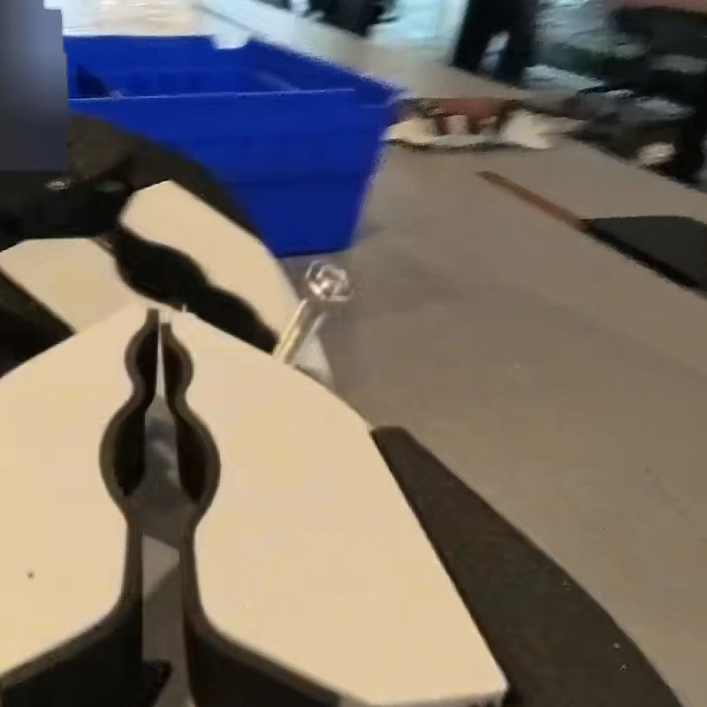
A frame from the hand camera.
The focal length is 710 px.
(1) I'd like the distance from the camera to the bolt located at x=304, y=323. I need it in centimeters. Digits only.
Solution: 15.5
(2) I'd like the distance from the camera to the spot at pixel x=414, y=452. I need it in centimeters. Digits only.
Solution: 9.6
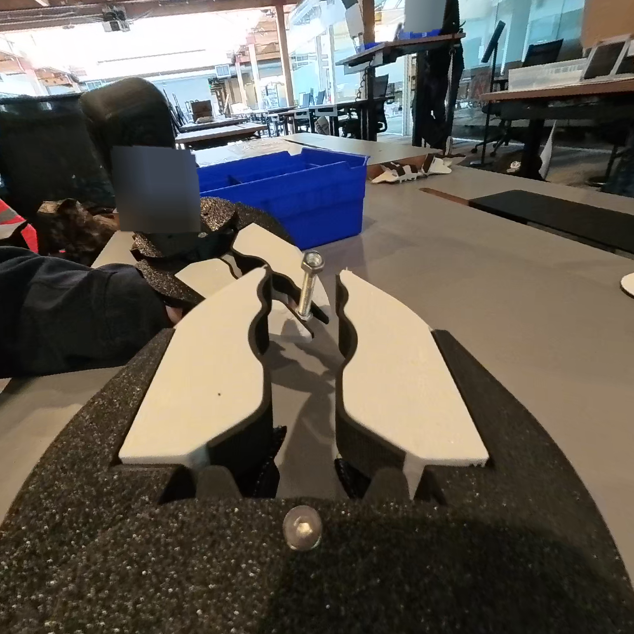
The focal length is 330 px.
(3) I'd like the distance from the camera to the bolt located at x=307, y=289. I need it in centimeters. Digits only.
Solution: 15.9
(4) I'd like the distance from the camera to the black mat located at x=584, y=220. I need it in centimeters. Digits only.
Solution: 42.6
